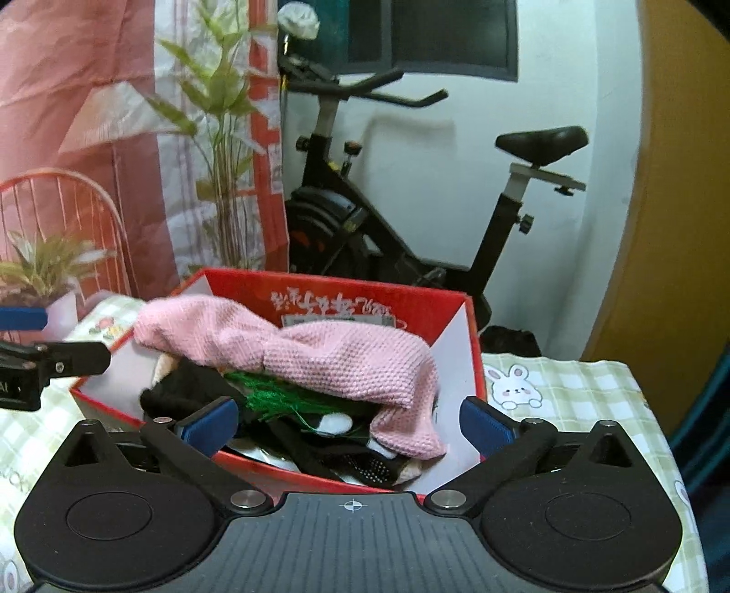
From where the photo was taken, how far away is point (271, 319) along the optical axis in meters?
0.391

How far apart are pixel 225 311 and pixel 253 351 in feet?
0.151

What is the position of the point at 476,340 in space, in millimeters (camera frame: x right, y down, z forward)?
(102, 18, 267)

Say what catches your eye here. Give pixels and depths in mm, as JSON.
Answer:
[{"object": "black exercise bike", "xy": [379, 230], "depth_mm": 994}, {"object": "checked tablecloth", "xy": [566, 383], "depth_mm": 397}, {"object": "red cardboard box", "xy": [347, 288], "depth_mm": 353}, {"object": "pink knitted cloth", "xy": [320, 351], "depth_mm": 241}]

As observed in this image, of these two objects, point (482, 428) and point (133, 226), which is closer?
point (482, 428)

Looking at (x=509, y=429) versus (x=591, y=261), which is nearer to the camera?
(x=509, y=429)

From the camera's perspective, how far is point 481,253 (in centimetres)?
86.5

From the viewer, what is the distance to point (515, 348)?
113.6cm

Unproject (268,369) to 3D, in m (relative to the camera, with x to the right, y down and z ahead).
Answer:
(-0.062, 0.038, 0.249)

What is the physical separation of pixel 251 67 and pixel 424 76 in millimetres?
595

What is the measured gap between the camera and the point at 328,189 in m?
1.007

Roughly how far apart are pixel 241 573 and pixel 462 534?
3.6 centimetres

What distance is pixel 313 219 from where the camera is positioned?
1.053 m

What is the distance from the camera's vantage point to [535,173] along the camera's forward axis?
27.39 inches

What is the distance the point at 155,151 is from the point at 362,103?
31.96 inches

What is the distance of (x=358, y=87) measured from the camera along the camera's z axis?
1.984ft

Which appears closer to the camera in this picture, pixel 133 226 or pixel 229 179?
pixel 133 226

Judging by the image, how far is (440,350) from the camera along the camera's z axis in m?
0.331
